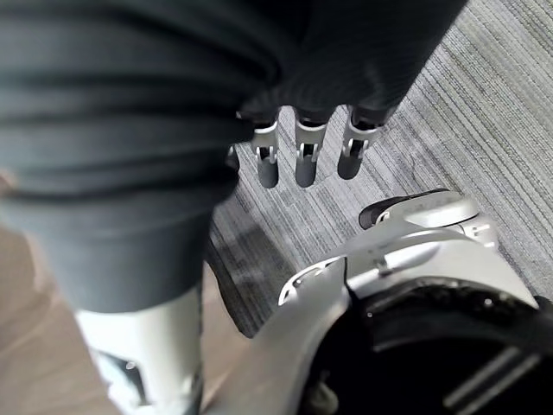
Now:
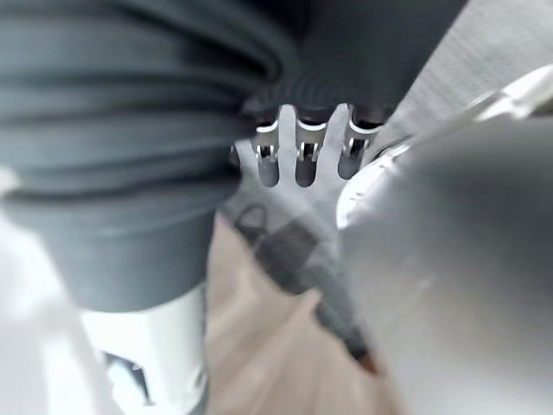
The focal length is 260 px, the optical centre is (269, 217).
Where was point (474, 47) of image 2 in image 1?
[471, 123]
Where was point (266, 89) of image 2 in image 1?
on the gripper
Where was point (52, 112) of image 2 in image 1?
on the gripper
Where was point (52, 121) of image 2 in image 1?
on the gripper
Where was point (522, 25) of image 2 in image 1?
[526, 105]
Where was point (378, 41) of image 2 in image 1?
on the gripper
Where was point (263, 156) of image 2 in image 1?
on the gripper
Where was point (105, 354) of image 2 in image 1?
on the gripper
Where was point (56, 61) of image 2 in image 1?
on the gripper
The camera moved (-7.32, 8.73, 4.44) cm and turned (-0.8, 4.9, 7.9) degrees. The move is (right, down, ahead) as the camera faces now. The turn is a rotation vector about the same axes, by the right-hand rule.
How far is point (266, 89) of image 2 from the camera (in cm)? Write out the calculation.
Same point in image 1: it moves with the camera, so can't triangulate
Depth ~ 6.3 cm
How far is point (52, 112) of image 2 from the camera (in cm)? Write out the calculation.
Same point in image 1: it moves with the camera, so can't triangulate
Depth ~ 4.0 cm
